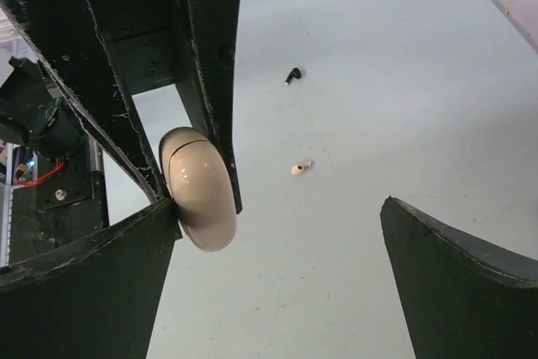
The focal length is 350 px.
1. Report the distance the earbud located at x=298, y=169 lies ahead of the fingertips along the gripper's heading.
0.219 m
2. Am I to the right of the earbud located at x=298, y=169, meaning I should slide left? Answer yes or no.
no
